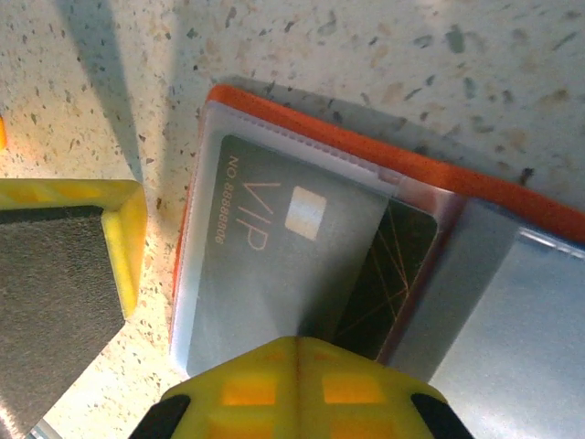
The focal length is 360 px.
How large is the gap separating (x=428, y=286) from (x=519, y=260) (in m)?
0.02

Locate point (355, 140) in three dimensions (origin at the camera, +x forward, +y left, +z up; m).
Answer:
(0.080, -0.014, 0.019)

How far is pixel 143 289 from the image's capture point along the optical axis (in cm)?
13.7

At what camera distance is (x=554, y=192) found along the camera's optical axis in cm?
6.7

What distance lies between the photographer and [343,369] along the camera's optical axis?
7.2 centimetres

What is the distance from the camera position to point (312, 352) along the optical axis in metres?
0.08

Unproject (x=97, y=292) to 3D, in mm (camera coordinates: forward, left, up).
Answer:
(87, 48, -17)

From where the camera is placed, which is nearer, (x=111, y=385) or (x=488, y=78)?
(x=488, y=78)

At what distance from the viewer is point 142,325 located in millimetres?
144

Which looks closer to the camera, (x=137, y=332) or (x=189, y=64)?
(x=189, y=64)

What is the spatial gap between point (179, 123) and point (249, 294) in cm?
5.5

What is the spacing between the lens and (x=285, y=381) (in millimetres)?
68

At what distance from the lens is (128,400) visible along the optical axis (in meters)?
0.17

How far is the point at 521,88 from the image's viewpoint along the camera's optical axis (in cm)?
6.5

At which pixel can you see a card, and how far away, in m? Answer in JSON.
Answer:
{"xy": [266, 264], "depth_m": 0.099}

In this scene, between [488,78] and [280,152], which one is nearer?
[488,78]

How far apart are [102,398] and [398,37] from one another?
0.20 meters

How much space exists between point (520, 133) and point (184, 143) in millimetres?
87
